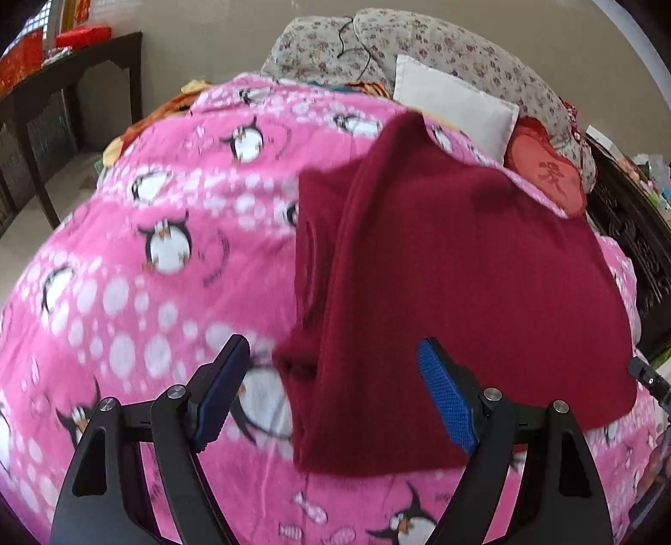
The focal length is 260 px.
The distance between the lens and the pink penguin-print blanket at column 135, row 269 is 0.130 m.
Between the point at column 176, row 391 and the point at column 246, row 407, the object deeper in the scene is the point at column 246, row 407.
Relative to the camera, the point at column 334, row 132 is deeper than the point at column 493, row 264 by 0.045 m.
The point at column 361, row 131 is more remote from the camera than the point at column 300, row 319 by 0.106 m.
